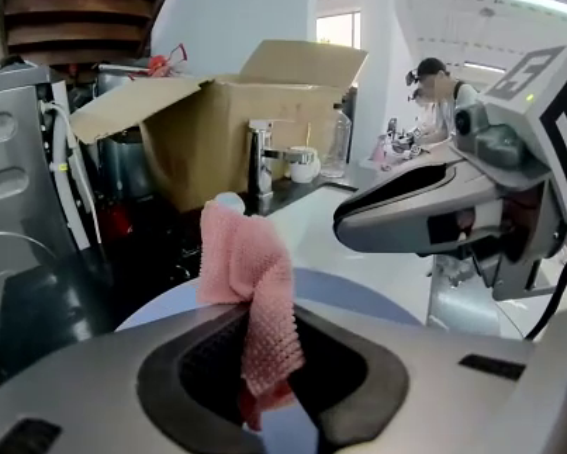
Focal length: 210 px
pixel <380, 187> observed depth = 16.0 cm.
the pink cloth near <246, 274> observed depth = 10.4 cm.
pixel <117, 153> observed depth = 93.1 cm.
